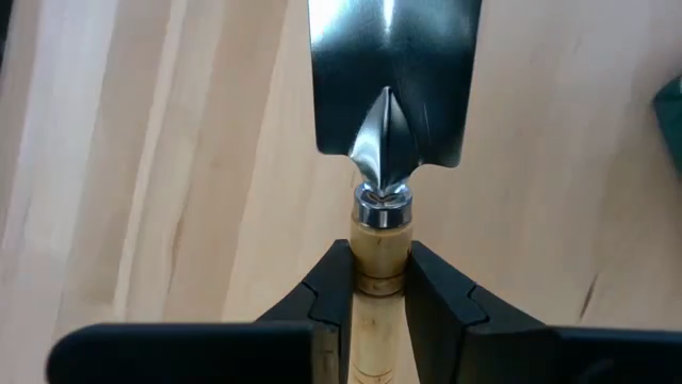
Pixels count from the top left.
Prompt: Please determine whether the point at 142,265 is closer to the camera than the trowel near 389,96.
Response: nope

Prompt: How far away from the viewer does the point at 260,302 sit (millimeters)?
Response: The camera is 255 millimeters from the point at 260,302.

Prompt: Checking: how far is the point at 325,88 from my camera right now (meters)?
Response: Close to 0.079 meters.

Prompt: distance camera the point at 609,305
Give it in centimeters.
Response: Looks like 21.8 centimeters.

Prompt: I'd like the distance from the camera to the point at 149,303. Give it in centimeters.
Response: Around 27.0 centimeters.

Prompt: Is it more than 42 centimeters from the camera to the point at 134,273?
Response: nope

